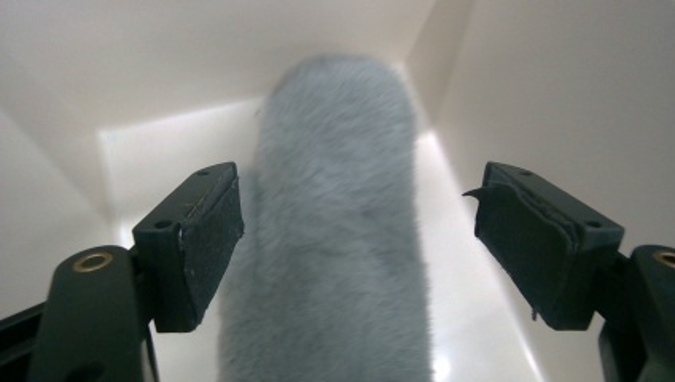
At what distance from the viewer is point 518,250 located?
3.54 inches

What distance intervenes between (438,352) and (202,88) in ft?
0.666

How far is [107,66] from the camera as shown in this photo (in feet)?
0.570

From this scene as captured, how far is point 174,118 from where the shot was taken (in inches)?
8.16

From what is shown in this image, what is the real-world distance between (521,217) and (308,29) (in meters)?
0.158

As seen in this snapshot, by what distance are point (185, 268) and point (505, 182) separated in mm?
85

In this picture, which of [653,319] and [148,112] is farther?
[148,112]

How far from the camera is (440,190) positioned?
225mm

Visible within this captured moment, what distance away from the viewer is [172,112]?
0.206m

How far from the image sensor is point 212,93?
20.5cm

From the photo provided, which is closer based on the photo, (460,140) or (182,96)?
(182,96)

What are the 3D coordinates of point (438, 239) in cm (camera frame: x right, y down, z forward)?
(6.3, 3.0, 21.4)

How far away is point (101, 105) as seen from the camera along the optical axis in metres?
0.189

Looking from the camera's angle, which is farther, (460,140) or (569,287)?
(460,140)

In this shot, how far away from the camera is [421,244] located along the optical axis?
0.682ft

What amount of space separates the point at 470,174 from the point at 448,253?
0.053 metres

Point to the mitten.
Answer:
(335, 239)

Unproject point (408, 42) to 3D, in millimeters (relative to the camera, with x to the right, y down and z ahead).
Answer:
(46, -98, 227)
